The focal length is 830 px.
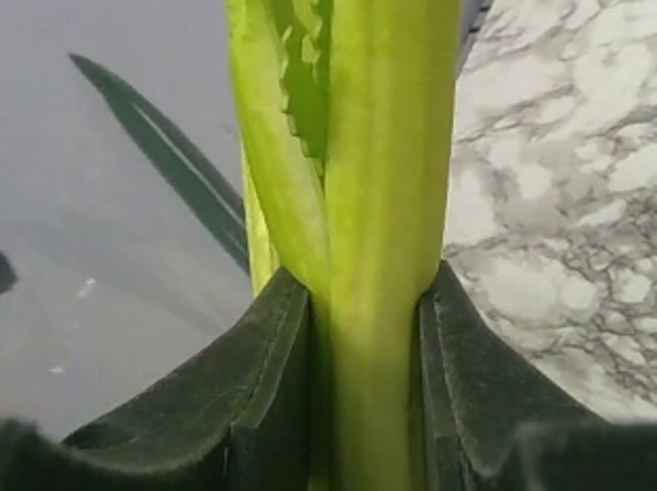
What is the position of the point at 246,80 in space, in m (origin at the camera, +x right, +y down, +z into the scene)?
(-0.012, -0.024, 0.122)

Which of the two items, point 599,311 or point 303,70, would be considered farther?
point 599,311

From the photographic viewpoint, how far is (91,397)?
0.693 meters

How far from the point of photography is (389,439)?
0.389ft

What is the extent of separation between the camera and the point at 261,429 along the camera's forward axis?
8.8 cm

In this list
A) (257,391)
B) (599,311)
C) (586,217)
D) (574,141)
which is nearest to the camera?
(257,391)

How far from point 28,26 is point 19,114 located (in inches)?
2.74

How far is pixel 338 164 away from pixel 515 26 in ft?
2.396

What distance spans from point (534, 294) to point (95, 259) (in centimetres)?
35.1

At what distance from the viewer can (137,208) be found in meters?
0.706

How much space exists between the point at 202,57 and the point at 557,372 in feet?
1.346

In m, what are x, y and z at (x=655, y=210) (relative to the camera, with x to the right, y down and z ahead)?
(0.224, -0.023, 0.546)

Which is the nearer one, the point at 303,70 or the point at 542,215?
the point at 303,70

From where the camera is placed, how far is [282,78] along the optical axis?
11.6 centimetres

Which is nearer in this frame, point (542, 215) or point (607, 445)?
point (607, 445)

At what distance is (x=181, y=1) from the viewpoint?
2.362 feet

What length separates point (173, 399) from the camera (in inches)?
3.51

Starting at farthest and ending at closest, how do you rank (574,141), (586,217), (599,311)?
(574,141)
(586,217)
(599,311)

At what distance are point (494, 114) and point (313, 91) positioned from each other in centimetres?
65.3

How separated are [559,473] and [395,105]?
0.075m

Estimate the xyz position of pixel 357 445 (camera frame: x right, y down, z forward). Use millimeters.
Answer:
(4, 28, 119)

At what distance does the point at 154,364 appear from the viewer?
721 millimetres

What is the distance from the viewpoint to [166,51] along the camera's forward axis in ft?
2.344
